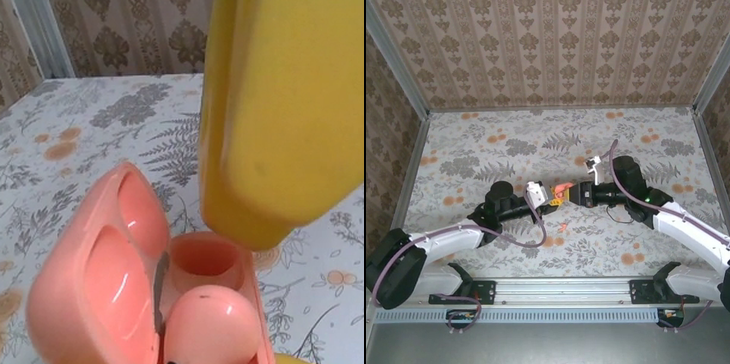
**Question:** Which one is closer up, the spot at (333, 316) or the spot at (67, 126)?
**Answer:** spot at (333, 316)

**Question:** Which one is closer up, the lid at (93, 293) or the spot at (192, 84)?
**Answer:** lid at (93, 293)

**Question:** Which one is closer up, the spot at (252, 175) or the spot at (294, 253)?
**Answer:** spot at (252, 175)

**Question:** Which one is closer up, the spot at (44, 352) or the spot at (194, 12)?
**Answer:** spot at (44, 352)

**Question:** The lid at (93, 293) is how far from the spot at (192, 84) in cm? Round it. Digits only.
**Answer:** 61

